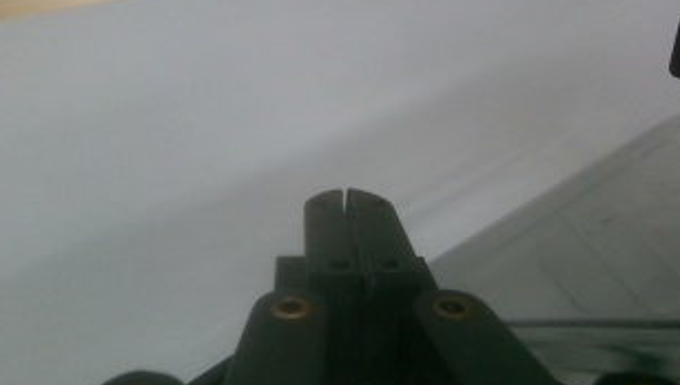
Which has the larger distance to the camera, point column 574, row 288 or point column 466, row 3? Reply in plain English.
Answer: Looks like point column 466, row 3.
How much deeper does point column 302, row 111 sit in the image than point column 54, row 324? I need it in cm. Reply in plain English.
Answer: Point column 302, row 111 is 8.4 cm farther back.
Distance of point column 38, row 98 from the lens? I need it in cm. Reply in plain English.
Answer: It's roughly 19.4 cm from the lens.
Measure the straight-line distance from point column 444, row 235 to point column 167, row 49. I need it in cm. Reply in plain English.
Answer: Approximately 15.8 cm.
